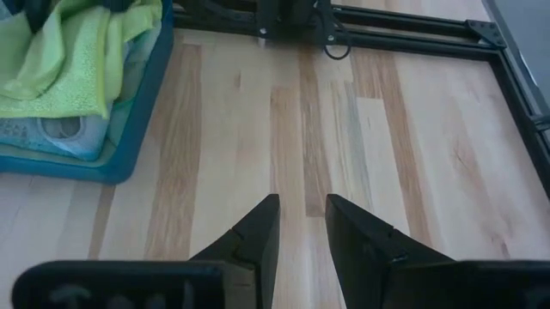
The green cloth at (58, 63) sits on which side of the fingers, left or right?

Left.

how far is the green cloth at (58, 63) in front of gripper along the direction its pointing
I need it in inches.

About 6.7 inches.

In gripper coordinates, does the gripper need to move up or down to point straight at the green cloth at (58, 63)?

Up.

